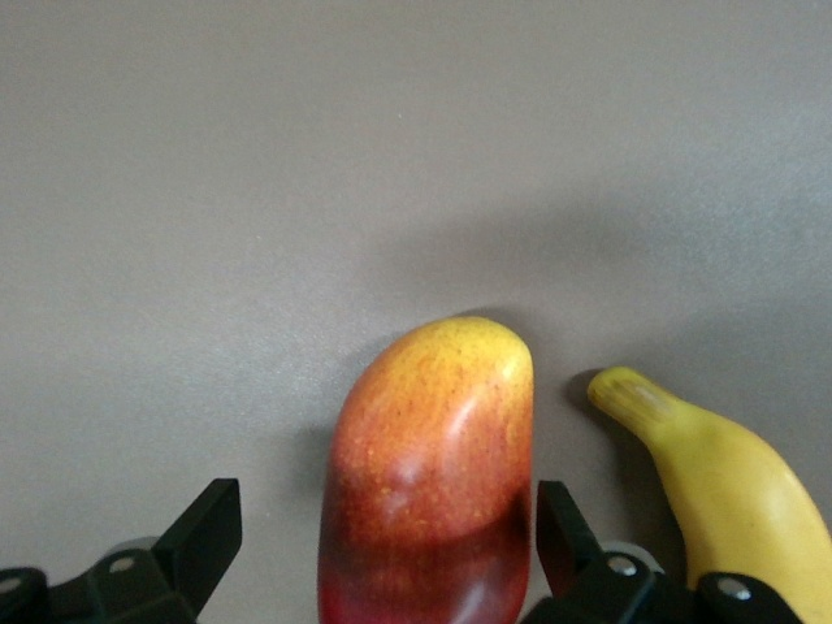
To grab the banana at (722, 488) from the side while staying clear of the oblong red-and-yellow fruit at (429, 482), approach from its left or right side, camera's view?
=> right
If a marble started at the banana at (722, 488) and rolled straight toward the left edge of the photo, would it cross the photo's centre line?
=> yes
